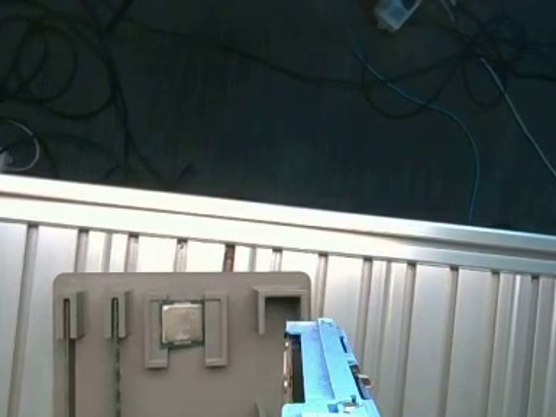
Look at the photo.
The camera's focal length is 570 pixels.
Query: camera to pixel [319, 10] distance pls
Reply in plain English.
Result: Seen from the camera, pixel [319, 10] lies at a depth of 1.384 metres.
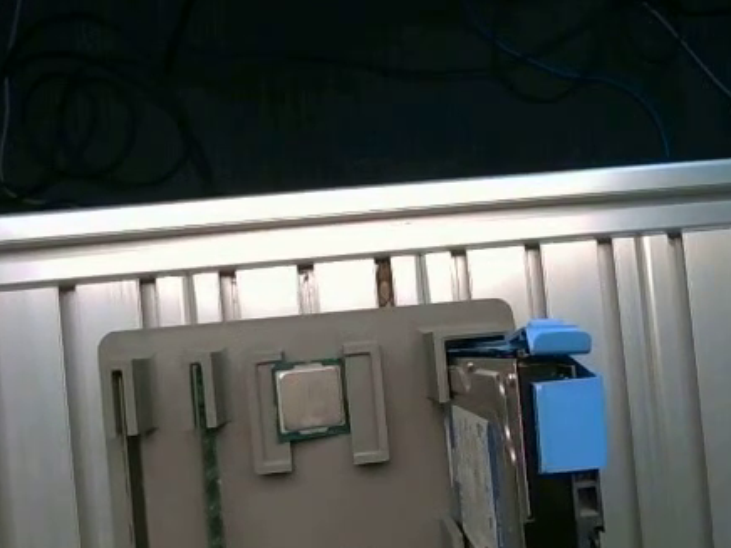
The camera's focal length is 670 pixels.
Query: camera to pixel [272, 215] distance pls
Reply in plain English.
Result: Seen from the camera, pixel [272, 215] lies at a depth of 0.348 metres.
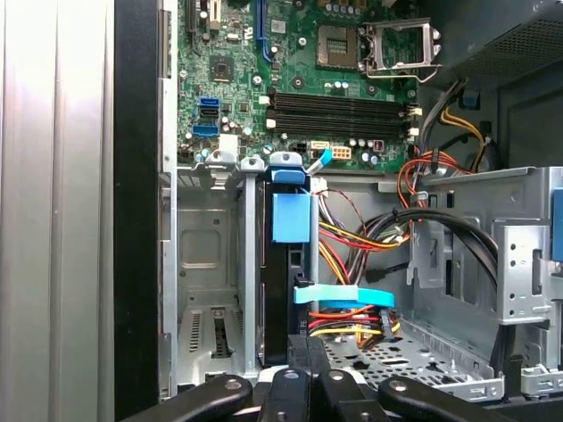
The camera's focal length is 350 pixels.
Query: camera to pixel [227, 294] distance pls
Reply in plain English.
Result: Seen from the camera, pixel [227, 294] lies at a depth of 0.335 metres.
